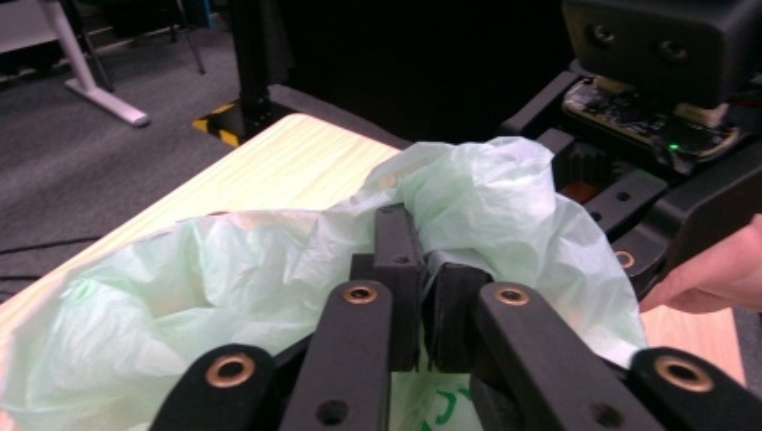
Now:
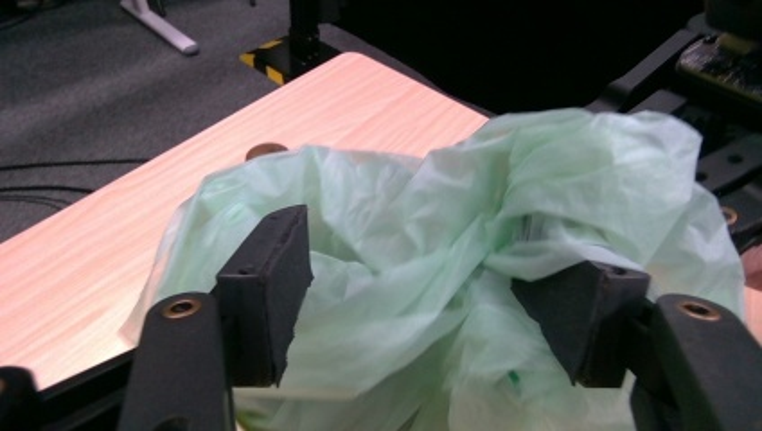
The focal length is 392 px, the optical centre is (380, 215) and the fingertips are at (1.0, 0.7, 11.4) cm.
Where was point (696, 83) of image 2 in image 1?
[582, 122]
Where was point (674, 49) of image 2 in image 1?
[557, 90]
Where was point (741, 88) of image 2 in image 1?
[618, 126]
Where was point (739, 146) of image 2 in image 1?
[626, 182]
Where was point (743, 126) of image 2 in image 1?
[627, 162]
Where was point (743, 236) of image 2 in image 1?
[644, 276]
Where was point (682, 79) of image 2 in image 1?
[569, 119]
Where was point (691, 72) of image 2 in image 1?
[575, 112]
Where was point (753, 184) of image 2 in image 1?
[644, 223]
